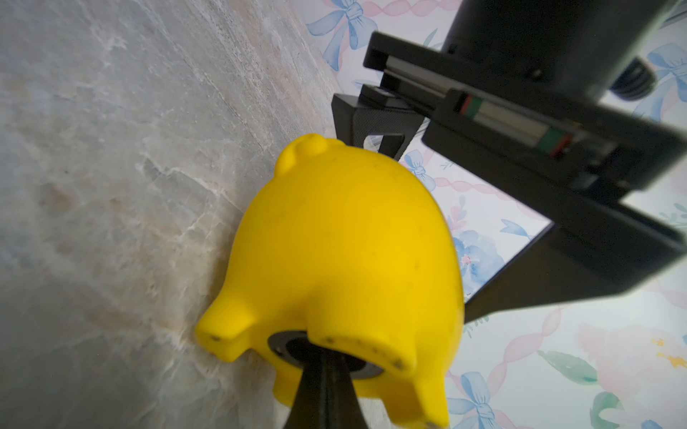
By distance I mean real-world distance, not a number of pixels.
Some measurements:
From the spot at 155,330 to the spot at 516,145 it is 13.0 cm.
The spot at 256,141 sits 17.2 cm from the camera.
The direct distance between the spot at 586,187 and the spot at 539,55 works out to 3.8 cm.
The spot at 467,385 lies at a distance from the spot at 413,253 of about 65.8 cm.
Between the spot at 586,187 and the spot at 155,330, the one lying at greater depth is the spot at 155,330.
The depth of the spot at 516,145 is 7.1 cm.
